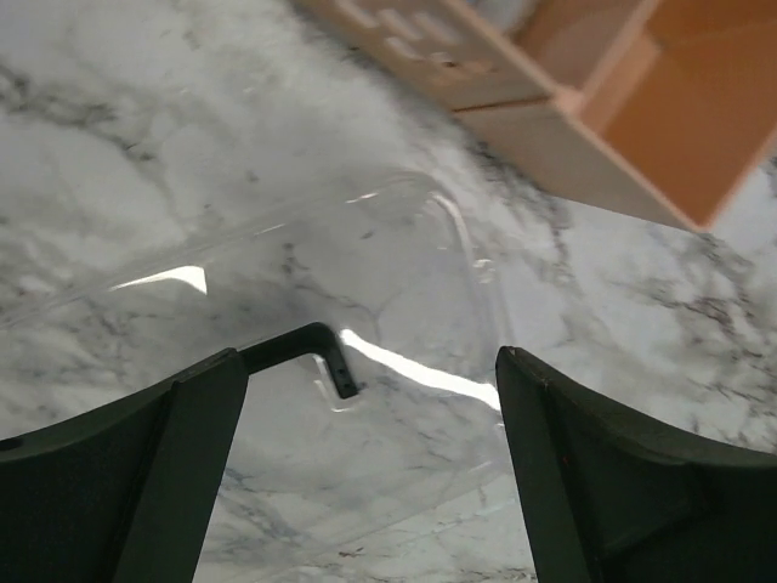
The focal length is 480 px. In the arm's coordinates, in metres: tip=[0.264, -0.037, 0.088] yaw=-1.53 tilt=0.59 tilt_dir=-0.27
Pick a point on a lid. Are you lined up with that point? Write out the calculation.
Lid: pixel (379, 261)
Going straight down, the gripper lands at: (342, 285)
Error right in the image ≈ 0.017 m
Error up in the image ≈ 0.010 m
Image right, in the arm's axes = (cos(yaw), sin(yaw)) = (cos(-1.53), sin(-1.53)) = (0.041, -0.999)
Image up, in the arm's axes = (-sin(yaw), cos(yaw)) = (0.999, 0.041)
Move = error right × image right + error up × image up = 0.017 × (0.041, -0.999) + 0.010 × (0.999, 0.041) = (0.011, -0.017) m
New position = tip + move = (0.264, -0.037) + (0.011, -0.017) = (0.275, -0.054) m
Length of the move = √(0.011² + (-0.017)²) = 0.02025 m
Lined up (within 0.02 m)? 0.02025 ≥ 0.02, so no
